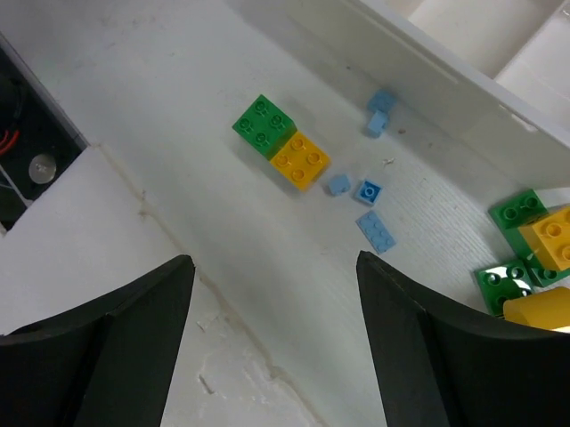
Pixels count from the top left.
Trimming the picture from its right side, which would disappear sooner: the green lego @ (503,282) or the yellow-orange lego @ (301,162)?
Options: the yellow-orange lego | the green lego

the green lego

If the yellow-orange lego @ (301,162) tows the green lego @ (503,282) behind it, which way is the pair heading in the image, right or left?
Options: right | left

left

